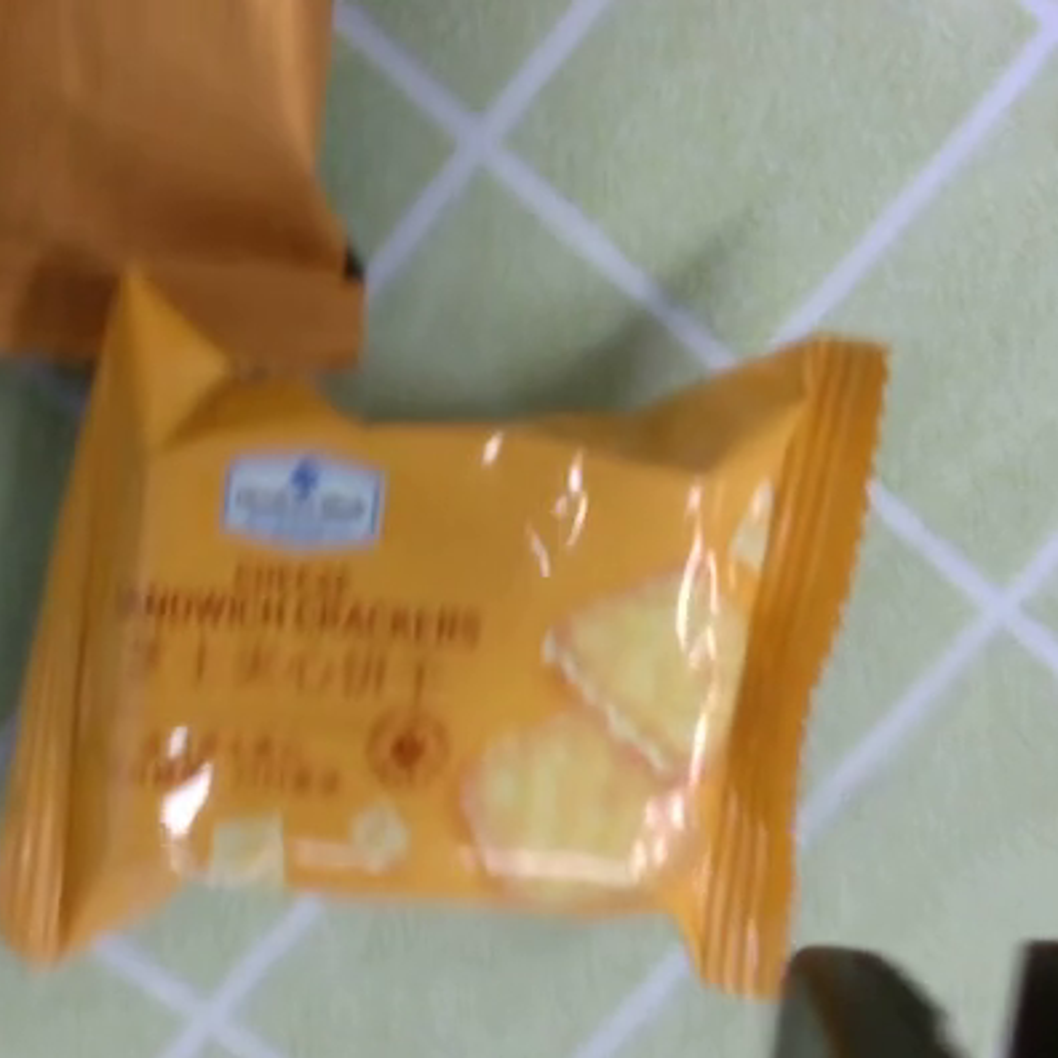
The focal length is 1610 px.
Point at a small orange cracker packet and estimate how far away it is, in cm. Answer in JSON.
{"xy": [434, 695], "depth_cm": 16.6}
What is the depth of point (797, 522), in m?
0.170
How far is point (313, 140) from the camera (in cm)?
16.7
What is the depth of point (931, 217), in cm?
18.4
